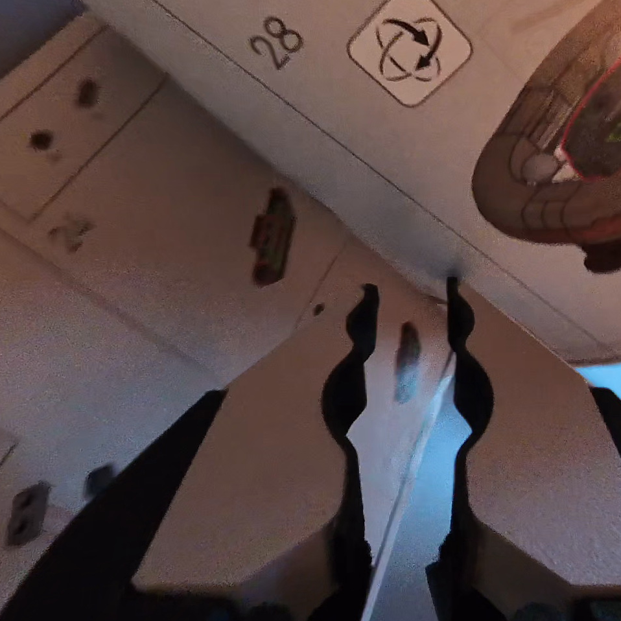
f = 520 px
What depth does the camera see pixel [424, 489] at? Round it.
~8 in
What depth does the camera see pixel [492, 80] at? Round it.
~4 in
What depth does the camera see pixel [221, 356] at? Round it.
~6 in
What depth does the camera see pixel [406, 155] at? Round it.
~5 in
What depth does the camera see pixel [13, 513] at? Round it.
~5 in
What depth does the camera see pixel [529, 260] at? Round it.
~5 in
